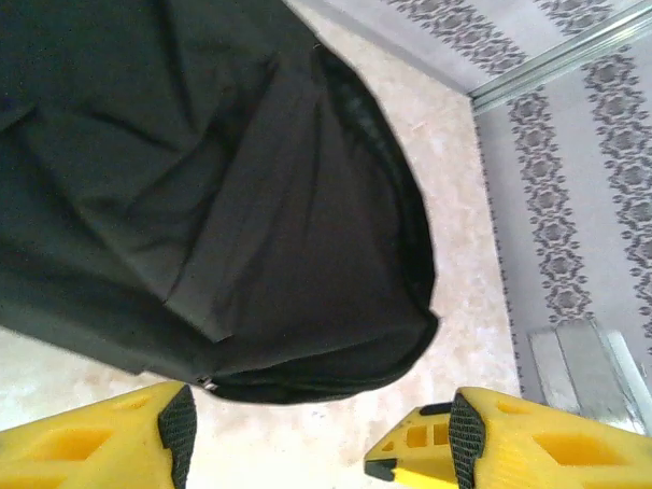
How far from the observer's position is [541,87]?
78.4 centimetres

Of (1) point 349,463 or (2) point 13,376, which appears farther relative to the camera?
(1) point 349,463

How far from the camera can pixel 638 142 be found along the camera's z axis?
0.667 metres

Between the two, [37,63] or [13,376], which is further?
[13,376]

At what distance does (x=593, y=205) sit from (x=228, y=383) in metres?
0.698

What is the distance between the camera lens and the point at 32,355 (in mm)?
267

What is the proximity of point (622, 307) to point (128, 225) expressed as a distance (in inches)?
28.80

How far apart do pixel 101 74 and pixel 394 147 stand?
0.929ft

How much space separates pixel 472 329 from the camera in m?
0.635

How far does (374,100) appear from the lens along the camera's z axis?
1.361 feet

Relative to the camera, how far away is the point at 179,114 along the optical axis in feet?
0.800

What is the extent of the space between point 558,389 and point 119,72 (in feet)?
0.818

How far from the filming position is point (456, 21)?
2.149 ft

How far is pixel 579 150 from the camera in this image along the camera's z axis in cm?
73.0

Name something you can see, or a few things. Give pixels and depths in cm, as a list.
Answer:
- corner post (568, 54): 73.6 cm

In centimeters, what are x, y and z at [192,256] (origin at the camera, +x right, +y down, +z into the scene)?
(-7.2, 0.7, 22.5)

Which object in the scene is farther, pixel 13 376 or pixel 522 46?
pixel 522 46

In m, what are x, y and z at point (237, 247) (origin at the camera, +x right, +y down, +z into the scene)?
(-0.052, 0.002, 0.246)
